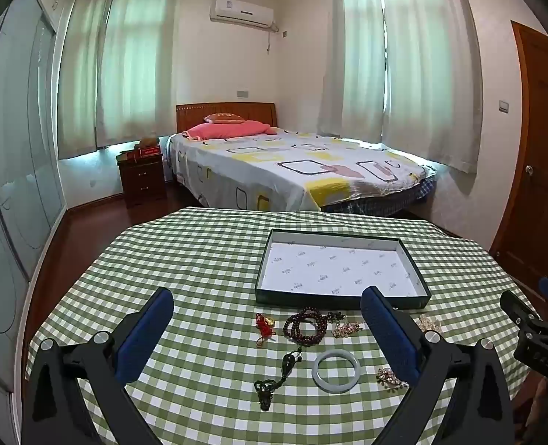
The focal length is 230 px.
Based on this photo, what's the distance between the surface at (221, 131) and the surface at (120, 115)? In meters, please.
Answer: 1.095 m
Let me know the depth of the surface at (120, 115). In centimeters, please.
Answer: 172.1 cm
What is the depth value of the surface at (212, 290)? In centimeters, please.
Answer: 39.9 cm
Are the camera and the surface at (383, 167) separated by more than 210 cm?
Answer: no
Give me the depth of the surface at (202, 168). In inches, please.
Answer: 55.8 in
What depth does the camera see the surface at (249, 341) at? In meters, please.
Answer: 0.306 m
